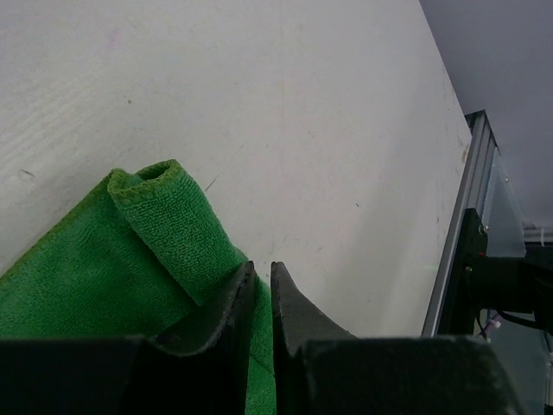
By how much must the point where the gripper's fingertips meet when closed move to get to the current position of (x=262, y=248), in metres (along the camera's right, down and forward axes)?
(-0.004, -0.001, 0.060)

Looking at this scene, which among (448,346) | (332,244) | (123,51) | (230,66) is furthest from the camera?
(332,244)

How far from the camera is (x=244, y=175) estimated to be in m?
0.204

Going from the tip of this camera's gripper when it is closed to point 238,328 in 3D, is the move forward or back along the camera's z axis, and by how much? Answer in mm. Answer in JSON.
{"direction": "back", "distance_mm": 53}

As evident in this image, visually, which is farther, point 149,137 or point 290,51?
point 290,51

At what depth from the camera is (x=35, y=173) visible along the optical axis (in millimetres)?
132

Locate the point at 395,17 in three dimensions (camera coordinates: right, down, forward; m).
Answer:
(0.125, -0.212, 0.367)

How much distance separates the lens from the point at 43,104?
135 mm

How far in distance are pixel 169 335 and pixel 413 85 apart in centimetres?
39.5

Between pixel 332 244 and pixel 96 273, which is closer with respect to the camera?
pixel 96 273

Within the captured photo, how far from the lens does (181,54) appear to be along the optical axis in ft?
0.592

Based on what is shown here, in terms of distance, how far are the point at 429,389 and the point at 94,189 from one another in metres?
0.145

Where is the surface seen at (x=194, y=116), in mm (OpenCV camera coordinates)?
(-48, -51, 184)

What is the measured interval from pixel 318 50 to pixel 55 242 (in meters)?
0.227

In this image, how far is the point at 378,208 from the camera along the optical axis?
0.307 meters

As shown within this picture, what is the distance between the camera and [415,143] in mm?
374

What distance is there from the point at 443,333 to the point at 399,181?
172 millimetres

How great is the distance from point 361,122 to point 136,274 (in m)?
0.231

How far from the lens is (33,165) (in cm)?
13.1

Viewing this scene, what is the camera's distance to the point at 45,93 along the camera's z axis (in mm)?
136

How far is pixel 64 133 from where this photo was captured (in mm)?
139

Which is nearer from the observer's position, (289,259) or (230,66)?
(230,66)

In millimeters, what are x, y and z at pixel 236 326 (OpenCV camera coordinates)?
(-12, 31, 90)

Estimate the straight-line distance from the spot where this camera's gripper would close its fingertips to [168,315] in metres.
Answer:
0.050

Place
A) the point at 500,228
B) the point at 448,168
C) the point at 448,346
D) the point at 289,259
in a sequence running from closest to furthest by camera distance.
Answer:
the point at 448,346 < the point at 289,259 < the point at 448,168 < the point at 500,228

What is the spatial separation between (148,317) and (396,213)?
0.832ft

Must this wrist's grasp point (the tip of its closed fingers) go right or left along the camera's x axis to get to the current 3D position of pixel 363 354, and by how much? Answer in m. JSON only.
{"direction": "right", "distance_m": 0.016}
